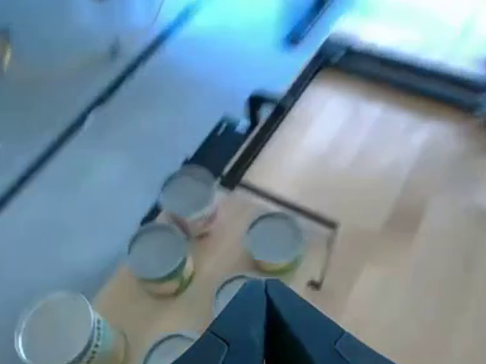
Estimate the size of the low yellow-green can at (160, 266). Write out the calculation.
Physical size ≈ 7.6 cm
Opposite edges: (160, 223), (160, 295)
Size in pixels = 295 - 223 = 72 px
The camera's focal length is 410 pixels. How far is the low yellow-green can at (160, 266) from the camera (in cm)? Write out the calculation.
Distance from the camera = focal length · physical size / size in pixels = 410 · 7.6 / 72 = 43.3 cm
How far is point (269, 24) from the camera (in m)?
2.347
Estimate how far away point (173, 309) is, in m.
0.443
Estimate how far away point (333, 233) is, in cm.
62.6
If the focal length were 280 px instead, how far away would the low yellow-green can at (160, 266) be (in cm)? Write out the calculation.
Distance from the camera = focal length · physical size / size in pixels = 280 · 7.6 / 72 = 29.6 cm
